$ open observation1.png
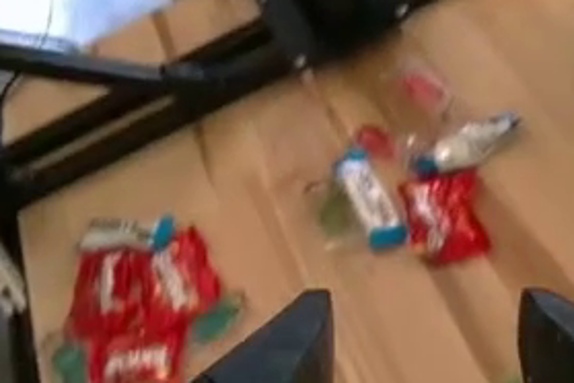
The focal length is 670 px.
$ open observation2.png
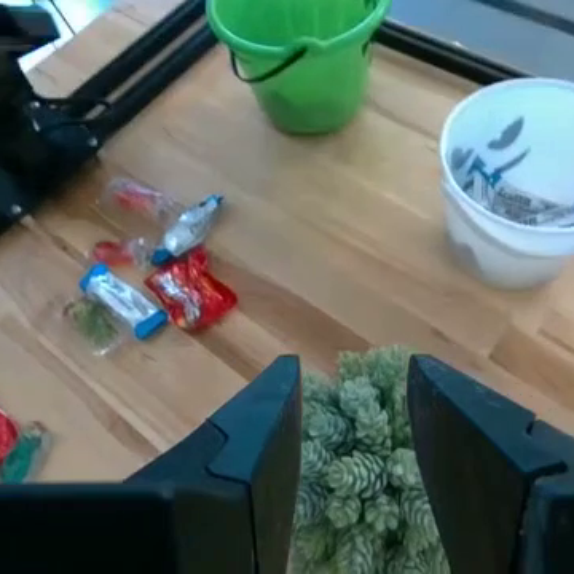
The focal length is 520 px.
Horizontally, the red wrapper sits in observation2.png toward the left.
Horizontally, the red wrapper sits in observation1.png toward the right.
